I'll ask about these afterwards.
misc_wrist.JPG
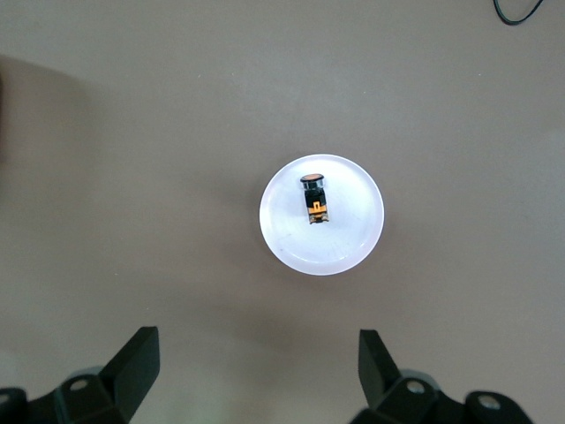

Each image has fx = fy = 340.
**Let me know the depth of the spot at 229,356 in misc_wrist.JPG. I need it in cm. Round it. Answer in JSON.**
{"estimate_cm": 59}

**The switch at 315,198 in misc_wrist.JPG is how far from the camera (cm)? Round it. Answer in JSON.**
{"estimate_cm": 49}

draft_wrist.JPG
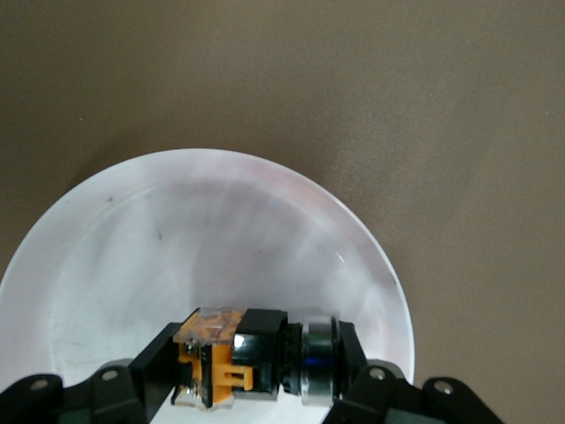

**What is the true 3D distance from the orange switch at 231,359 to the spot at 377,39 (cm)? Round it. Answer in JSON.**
{"estimate_cm": 15}

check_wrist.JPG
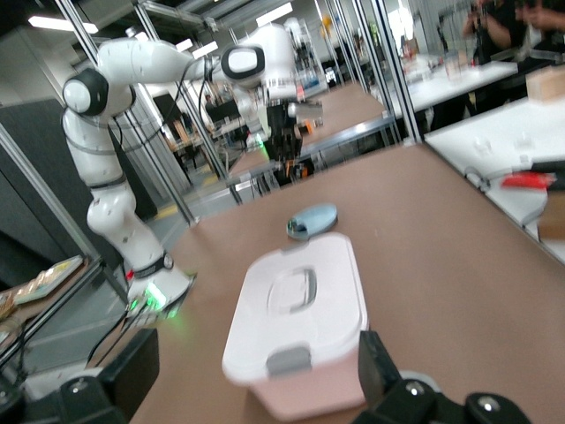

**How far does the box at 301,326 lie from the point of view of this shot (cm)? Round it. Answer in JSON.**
{"estimate_cm": 53}

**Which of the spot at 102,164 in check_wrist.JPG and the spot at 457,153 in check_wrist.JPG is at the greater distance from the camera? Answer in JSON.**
{"estimate": "spot at 457,153 in check_wrist.JPG"}

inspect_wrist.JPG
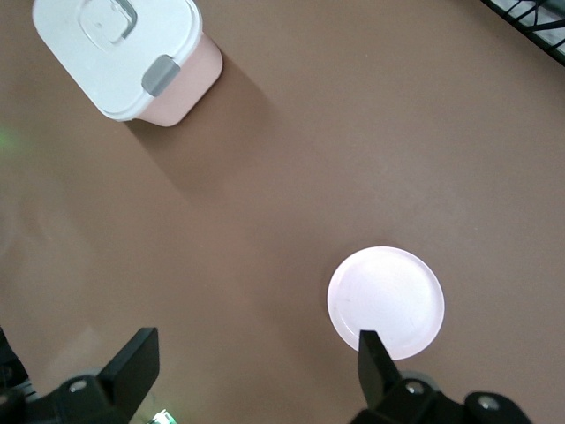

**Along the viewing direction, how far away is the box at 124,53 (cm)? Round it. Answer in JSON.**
{"estimate_cm": 58}

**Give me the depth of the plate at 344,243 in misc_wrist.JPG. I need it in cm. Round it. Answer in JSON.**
{"estimate_cm": 53}

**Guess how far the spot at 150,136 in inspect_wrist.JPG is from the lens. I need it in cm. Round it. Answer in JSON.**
{"estimate_cm": 73}

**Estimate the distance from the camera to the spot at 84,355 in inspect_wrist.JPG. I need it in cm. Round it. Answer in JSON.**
{"estimate_cm": 76}

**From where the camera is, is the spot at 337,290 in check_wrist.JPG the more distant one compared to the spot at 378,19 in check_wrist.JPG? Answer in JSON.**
{"estimate": false}

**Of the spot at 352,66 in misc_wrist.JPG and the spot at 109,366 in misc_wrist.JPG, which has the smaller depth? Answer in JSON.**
{"estimate": "spot at 109,366 in misc_wrist.JPG"}

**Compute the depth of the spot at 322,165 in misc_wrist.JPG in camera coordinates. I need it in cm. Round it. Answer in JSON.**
{"estimate_cm": 51}

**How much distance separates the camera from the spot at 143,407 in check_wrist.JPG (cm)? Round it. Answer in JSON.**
{"estimate_cm": 74}

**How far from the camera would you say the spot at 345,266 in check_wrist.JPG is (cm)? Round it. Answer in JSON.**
{"estimate_cm": 62}

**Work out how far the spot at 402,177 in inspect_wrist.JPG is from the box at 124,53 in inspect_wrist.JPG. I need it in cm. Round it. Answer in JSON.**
{"estimate_cm": 52}

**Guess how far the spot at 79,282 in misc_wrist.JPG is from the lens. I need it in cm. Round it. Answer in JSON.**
{"estimate_cm": 58}

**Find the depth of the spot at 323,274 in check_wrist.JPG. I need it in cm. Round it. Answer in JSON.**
{"estimate_cm": 63}

